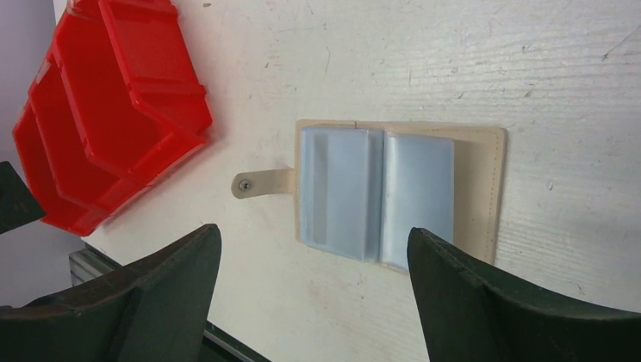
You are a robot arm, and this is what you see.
Along the camera's viewing axis, pixel [529, 306] is 2.7 inches out.
Pixel [268, 272] is at a depth of 14.1 inches.
Of pixel [429, 101] and pixel [582, 94], the lower depth value goes to pixel [582, 94].
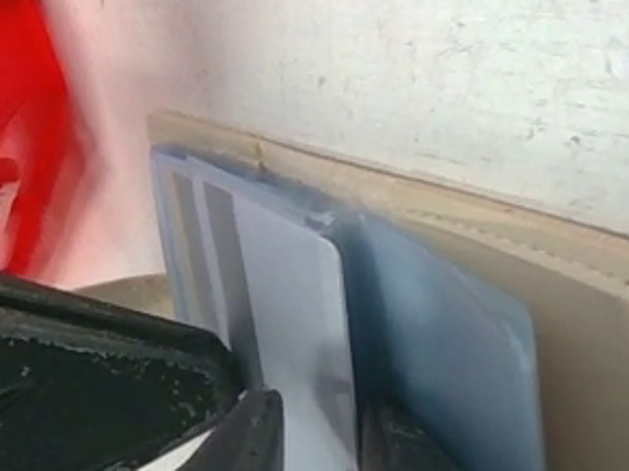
Along the camera's viewing axis, pixel [329, 448] is 6.3 inches out.
Pixel [191, 106] is at a depth of 7.7 inches.
Of pixel [541, 469] and pixel [87, 9], the lower depth value goes to pixel [541, 469].
